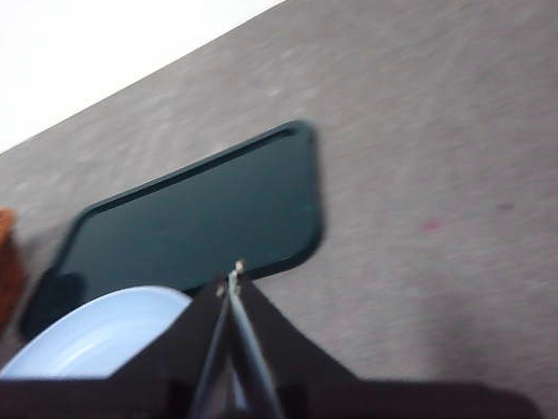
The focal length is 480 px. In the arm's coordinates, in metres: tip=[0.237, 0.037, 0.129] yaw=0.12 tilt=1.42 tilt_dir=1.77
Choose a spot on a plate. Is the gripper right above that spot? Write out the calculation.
Plate: at (96, 338)
Where the gripper would land: below the image
Gap right in the image ≈ -0.156 m
Gap up in the image ≈ 0.141 m
Image right, in the arm's axes = (cos(yaw), sin(yaw)) = (cos(0.12), sin(0.12)) = (0.993, 0.120)
Image up, in the arm's axes = (-sin(yaw), cos(yaw)) = (-0.120, 0.993)
Move = gap right · image right + gap up · image up = -0.156 · (0.993, 0.120) + 0.141 · (-0.120, 0.993) = (-0.172, 0.121) m
Target = tip + move = (0.237, 0.037) + (-0.172, 0.121) = (0.065, 0.158) m
Distance to move = √((-0.172)² + 0.121²) = 0.210 m
Lined up (within 0.02 m)? 0.210 ≥ 0.02, so no
